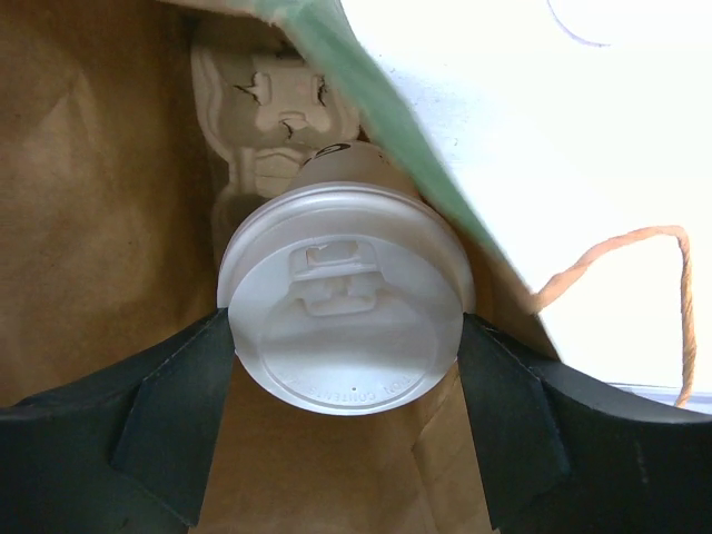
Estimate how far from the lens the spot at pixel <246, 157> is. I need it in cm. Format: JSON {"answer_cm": 30.7}
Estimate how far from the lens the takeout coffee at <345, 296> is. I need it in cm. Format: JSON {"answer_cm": 13.4}
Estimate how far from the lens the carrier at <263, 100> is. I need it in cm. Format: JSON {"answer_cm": 29.3}
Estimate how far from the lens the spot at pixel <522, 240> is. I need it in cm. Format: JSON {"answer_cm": 37.5}
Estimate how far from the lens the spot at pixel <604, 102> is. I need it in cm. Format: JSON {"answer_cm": 32.5}
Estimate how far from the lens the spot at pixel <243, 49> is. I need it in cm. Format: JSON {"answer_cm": 28.0}
